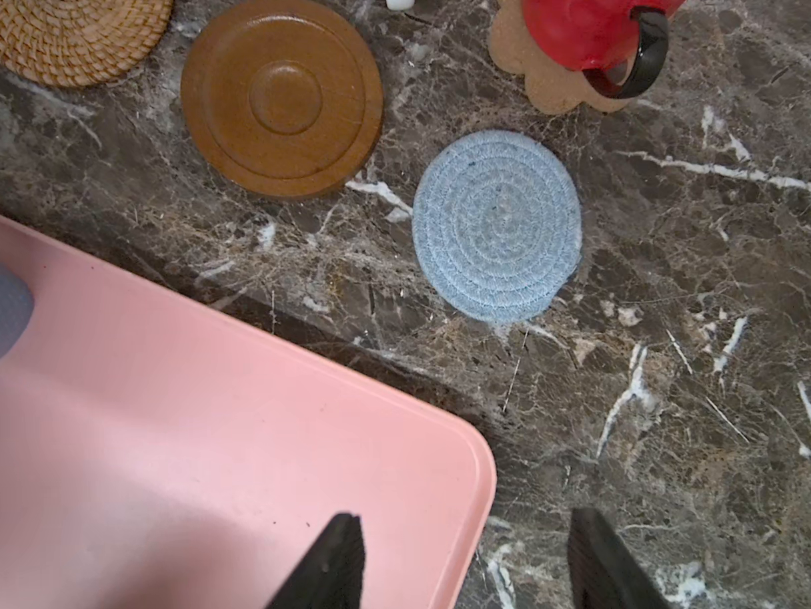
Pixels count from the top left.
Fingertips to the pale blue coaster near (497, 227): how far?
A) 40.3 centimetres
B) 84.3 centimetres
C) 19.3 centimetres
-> C)
